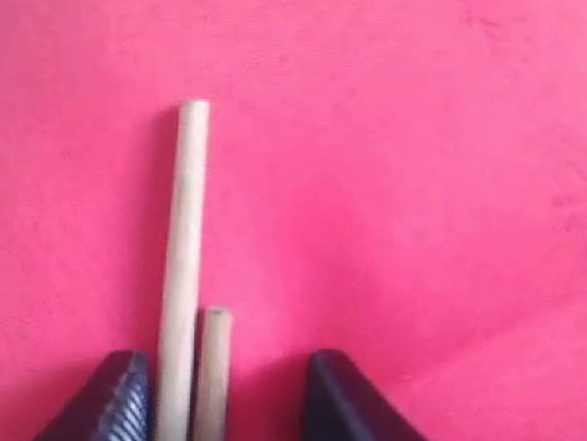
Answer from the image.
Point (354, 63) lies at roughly 119 mm from the camera.
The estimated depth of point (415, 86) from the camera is 120 mm.
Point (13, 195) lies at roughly 116 mm from the camera.
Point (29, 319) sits 118 mm from the camera.
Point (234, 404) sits 119 mm from the camera.
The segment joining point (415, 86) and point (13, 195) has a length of 69 mm.
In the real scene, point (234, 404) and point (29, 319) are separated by 37 mm, point to point.
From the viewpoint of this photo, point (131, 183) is 117 mm away.
